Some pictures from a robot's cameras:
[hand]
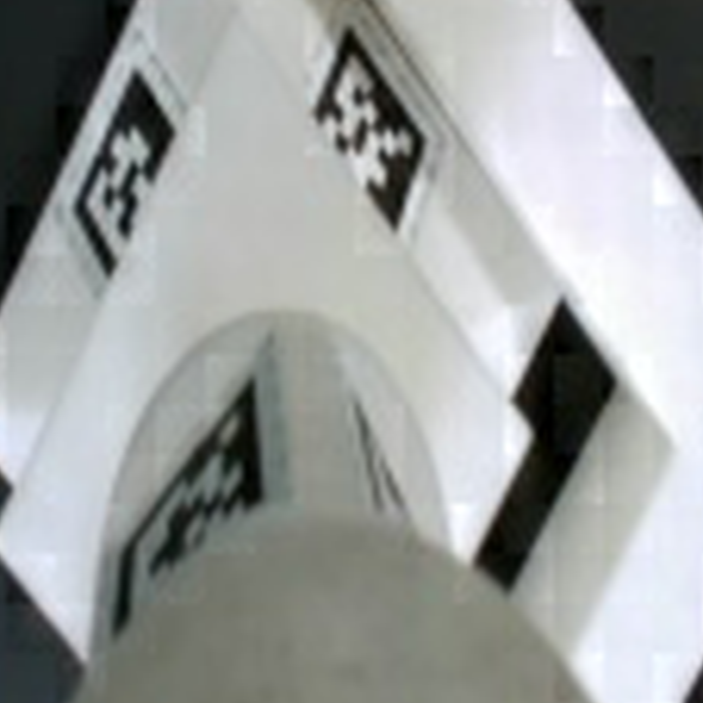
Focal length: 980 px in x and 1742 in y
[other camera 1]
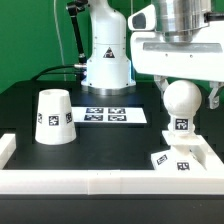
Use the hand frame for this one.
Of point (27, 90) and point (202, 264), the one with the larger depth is point (27, 90).
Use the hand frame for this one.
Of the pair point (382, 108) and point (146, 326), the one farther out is point (382, 108).
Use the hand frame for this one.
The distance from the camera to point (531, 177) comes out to 0.170 meters.
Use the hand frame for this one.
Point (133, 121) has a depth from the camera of 0.182 meters.
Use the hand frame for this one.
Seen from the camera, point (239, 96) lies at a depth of 0.134 meters.
